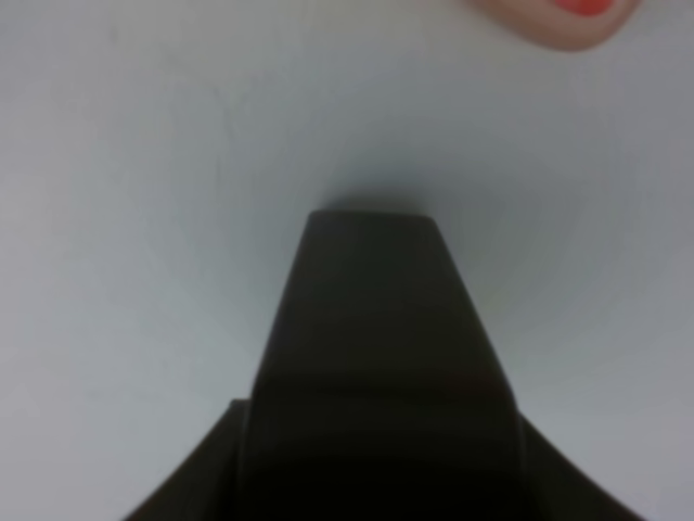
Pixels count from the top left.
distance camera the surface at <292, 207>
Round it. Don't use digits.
seventeen centimetres
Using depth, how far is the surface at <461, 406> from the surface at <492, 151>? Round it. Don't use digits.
ten centimetres
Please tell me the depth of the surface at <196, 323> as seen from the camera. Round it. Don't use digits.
eighteen centimetres
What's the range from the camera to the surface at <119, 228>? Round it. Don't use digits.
eighteen centimetres
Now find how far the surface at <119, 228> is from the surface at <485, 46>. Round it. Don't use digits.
eleven centimetres
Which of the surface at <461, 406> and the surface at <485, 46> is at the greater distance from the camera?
the surface at <485, 46>
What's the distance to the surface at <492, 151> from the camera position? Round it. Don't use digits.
seventeen centimetres
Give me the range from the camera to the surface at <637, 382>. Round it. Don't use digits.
nineteen centimetres
